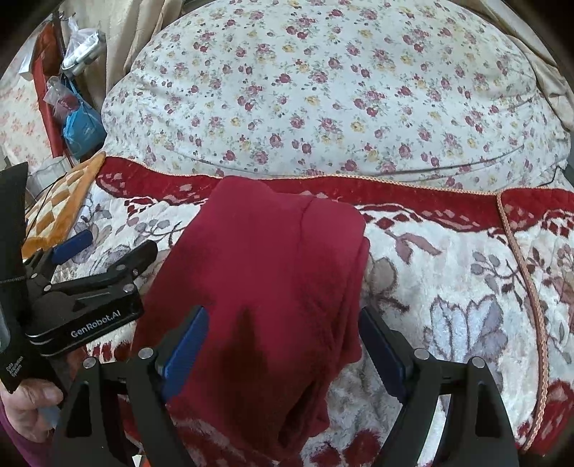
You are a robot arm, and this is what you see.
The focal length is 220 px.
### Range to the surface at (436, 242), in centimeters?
~25.3 cm

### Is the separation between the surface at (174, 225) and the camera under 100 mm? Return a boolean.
false

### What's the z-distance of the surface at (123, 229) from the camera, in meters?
~0.384 m

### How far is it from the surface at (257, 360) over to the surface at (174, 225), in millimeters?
~292 mm

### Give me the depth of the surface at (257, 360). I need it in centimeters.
~12.6 cm

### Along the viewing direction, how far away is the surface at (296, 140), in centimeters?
~40.6 cm

